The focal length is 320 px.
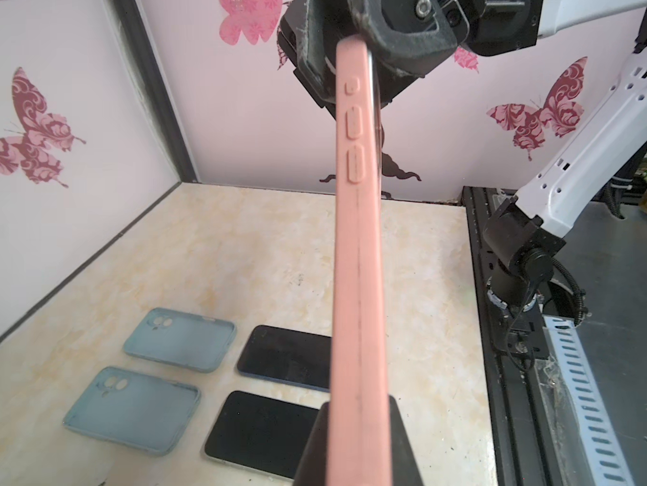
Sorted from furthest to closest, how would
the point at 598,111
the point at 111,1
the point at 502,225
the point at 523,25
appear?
1. the point at 111,1
2. the point at 502,225
3. the point at 598,111
4. the point at 523,25

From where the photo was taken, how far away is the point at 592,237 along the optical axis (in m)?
0.55

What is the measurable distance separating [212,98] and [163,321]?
0.50 m

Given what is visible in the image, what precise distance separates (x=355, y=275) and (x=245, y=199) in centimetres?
73.1

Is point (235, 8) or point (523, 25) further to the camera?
point (235, 8)

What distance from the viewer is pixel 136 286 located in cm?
58.9

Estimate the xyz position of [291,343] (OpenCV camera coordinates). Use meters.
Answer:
(-0.042, 0.130, 0.458)

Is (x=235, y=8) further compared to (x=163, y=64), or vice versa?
(x=163, y=64)

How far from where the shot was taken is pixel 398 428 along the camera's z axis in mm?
68

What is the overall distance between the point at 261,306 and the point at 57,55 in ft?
1.86

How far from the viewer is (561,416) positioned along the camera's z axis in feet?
1.15

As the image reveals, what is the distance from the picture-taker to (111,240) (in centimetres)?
72.4

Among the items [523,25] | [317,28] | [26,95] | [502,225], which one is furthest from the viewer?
[26,95]

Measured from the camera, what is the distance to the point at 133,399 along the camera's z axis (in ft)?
1.42

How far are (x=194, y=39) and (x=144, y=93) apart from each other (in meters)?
0.18

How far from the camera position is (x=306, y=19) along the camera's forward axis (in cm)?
13.2

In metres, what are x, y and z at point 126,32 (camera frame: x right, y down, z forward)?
(-0.418, -0.422, 0.717)

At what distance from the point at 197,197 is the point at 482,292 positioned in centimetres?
65.6

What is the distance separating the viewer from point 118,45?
2.356 feet

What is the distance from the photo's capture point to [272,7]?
0.62 m

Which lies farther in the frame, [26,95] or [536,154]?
[536,154]

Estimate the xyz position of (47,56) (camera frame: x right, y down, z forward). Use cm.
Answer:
(-48.0, -30.7, 60.0)

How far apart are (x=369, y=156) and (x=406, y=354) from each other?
40.1cm
